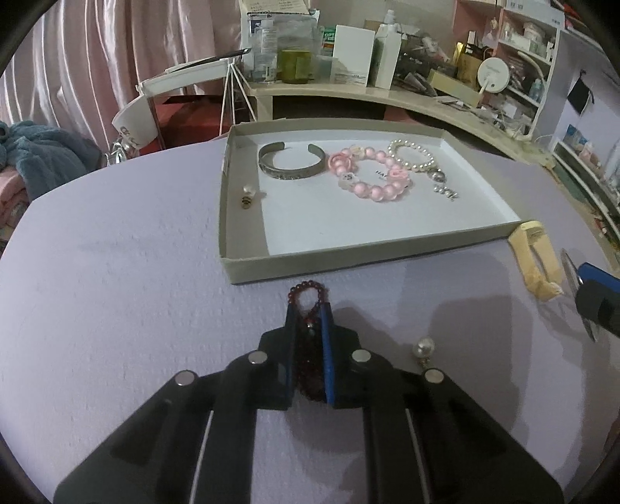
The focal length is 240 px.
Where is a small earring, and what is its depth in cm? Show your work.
Pixel: (248, 191)
Opposite edges: (246, 209), (250, 185)
Span in the image = sqrt((250 - 246)^2 + (209 - 185)^2) = 24 px
Actual span ≈ 2.0 cm
Distance from the camera = focal length * actual span / span in the image = 240 * 2.0 / 24 = 20.0 cm
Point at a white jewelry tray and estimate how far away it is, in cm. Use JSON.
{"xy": [306, 225], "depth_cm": 17.5}
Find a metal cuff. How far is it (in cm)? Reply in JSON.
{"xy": [267, 168], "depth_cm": 20.7}
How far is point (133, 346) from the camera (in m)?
0.109
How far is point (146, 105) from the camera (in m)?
0.344
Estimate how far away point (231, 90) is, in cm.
41.0
